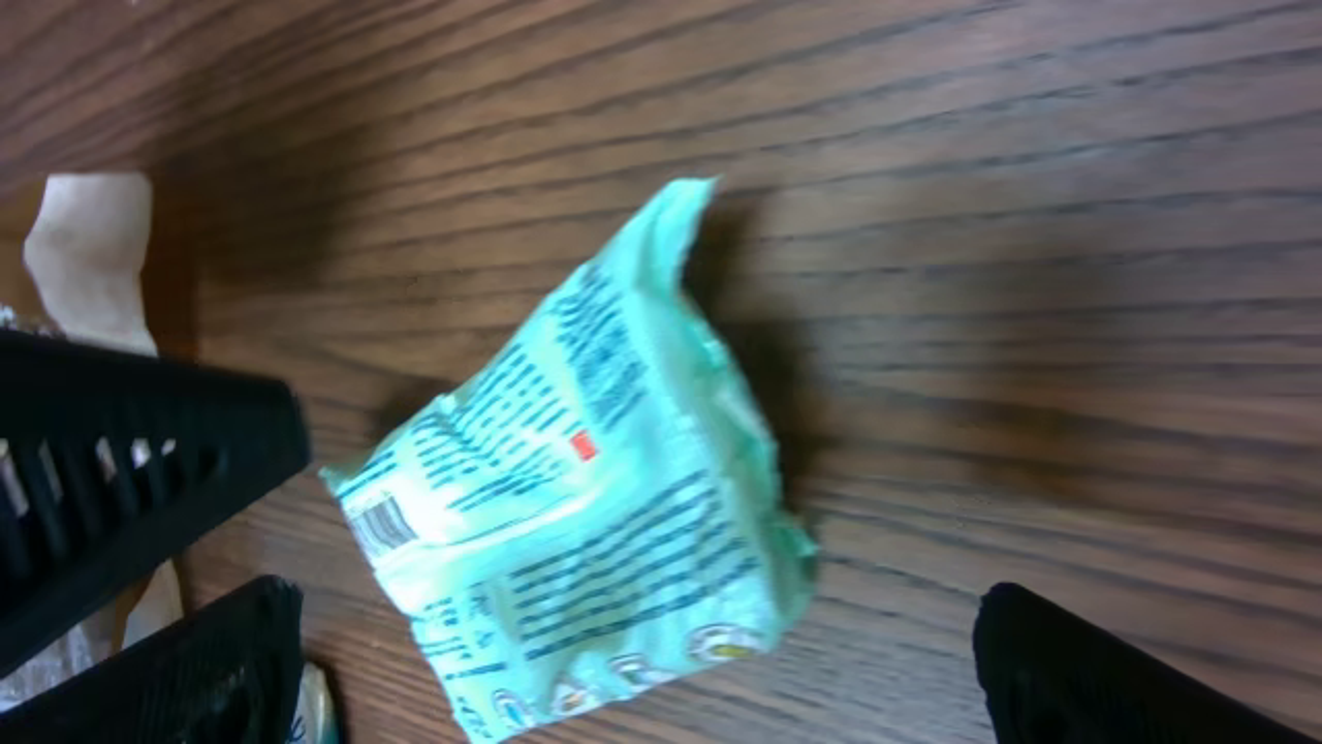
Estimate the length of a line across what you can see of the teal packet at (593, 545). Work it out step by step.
True size ~ 6.9 cm
Edge pixels: (518, 330), (643, 689)
Size in pixels = sqrt((643 - 518)**2 + (689 - 330)**2) = 380 px
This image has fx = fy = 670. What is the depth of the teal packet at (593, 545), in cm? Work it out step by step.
Distance from the camera = focal length * true size / size in pixels = 670 * 6.9 / 380 = 12.2 cm
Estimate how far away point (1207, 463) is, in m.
0.106
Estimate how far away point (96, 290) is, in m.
0.191
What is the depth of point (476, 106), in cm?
15.1
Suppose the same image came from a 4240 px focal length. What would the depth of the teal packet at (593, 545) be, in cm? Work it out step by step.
Distance from the camera = focal length * true size / size in pixels = 4240 * 6.9 / 380 = 77.0 cm
